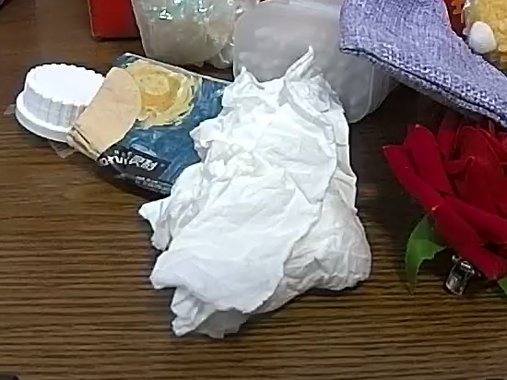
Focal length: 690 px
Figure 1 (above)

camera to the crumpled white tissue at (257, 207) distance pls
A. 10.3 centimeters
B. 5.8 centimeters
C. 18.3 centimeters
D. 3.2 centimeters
C.
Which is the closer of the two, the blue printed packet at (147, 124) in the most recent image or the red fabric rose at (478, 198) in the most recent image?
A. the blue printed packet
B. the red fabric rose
B.
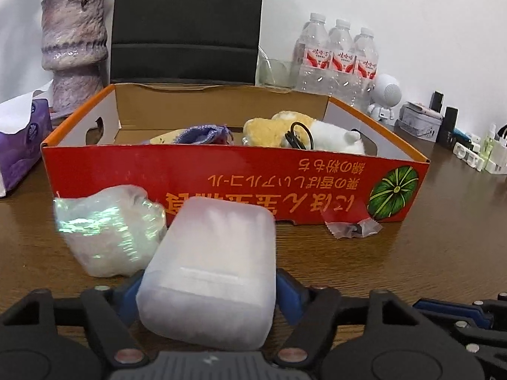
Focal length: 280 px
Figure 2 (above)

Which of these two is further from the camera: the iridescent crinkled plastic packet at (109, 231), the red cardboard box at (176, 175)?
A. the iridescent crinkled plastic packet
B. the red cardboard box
B.
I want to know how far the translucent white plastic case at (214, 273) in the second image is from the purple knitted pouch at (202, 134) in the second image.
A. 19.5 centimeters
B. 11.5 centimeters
B.
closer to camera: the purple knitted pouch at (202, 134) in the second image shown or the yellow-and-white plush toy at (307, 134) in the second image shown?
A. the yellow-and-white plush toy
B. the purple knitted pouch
B.
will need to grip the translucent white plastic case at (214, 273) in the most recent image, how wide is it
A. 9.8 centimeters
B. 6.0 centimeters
B.
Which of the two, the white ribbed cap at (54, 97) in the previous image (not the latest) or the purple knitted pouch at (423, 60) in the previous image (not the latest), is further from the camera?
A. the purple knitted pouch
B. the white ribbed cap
B.
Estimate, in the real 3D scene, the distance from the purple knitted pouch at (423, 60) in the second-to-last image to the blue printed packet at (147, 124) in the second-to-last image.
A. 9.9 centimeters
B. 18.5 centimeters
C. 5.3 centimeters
A.
